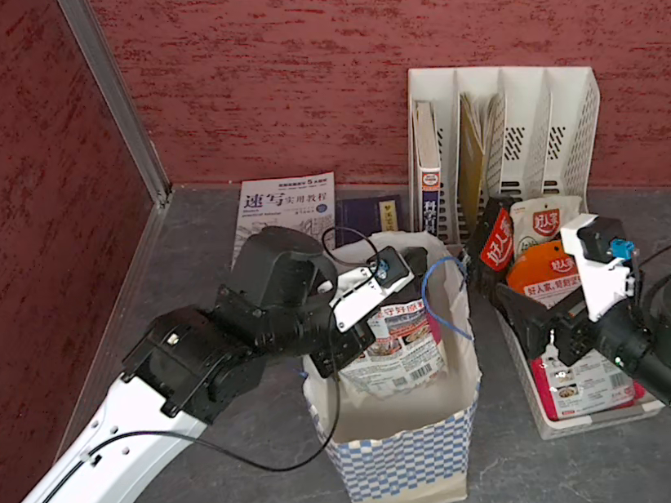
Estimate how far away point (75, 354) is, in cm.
98.0
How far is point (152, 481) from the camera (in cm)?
44.9
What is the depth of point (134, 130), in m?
1.12
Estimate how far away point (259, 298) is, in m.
0.48
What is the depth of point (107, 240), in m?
1.07
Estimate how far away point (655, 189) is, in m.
1.24
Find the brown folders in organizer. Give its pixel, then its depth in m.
(480, 140), 0.986 m
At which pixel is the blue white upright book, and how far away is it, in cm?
(428, 158), 93.4 cm
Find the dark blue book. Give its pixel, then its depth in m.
(353, 217), 1.171 m
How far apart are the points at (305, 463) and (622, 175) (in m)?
0.98
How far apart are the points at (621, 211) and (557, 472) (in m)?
0.57
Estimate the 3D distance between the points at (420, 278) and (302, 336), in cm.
15.7
